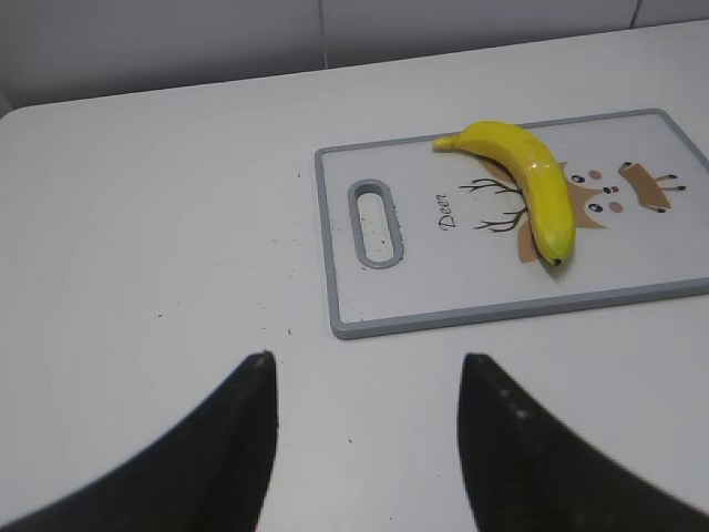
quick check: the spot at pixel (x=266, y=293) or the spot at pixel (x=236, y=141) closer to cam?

The spot at pixel (x=266, y=293), by the look of it.

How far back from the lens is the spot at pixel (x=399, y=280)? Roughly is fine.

Around 17 inches.

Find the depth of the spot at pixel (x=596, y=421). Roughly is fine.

It's about 14 inches away.

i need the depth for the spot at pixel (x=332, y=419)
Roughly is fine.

Close to 15 inches.

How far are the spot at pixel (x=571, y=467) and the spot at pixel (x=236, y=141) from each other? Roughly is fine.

Somewhere around 22 inches.

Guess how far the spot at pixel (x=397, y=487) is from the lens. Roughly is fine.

Its depth is about 13 inches.

